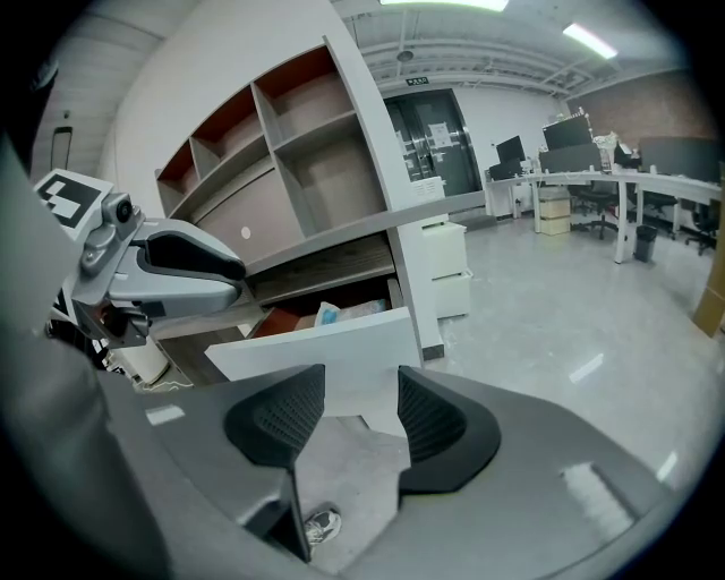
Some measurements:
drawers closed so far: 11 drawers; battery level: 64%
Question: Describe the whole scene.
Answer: A gripper with two black ridged pads is in front of an open white-fronted drawer, below a wooden shelving unit with empty compartments. Another robot gripper is on the left, next to a black-and-white square marker. Behind them is an office with a shiny grey floor, white desks, monitors and chairs.

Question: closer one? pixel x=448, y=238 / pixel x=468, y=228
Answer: Pixel x=448, y=238.

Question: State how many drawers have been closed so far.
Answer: So far, 11 drawers have been closed.

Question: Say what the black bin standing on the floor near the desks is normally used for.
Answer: Holding trash.

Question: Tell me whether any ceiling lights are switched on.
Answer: Yes, they are on.

